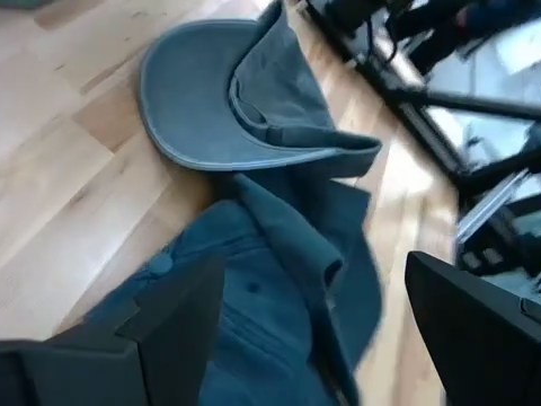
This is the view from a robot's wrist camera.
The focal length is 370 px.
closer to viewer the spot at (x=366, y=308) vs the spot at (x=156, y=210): spot at (x=156, y=210)
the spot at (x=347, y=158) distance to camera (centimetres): 32.6
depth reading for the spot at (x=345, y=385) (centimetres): 26.1
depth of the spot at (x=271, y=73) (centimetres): 39.8
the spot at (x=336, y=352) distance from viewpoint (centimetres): 24.9
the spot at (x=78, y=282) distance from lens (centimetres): 23.5
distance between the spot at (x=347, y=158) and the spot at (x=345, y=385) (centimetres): 18.5
